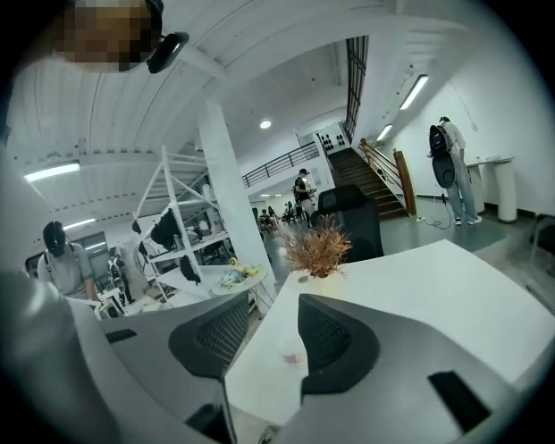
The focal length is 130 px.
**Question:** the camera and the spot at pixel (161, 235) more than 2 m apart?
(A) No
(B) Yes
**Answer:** (A)

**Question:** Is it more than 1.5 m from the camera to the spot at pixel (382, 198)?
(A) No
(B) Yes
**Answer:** (B)

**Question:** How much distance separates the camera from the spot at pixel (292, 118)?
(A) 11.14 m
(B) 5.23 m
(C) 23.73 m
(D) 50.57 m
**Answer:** (B)

